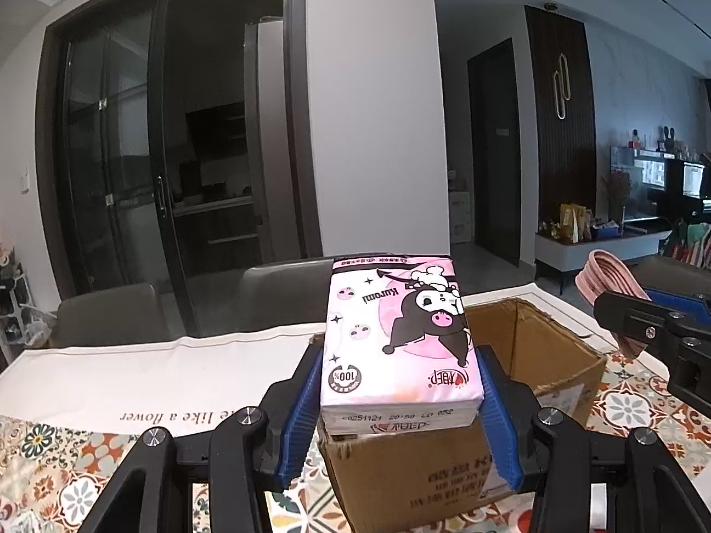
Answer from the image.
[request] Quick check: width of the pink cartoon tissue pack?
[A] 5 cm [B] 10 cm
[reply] A
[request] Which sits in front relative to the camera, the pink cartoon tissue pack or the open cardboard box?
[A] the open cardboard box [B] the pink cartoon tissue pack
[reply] B
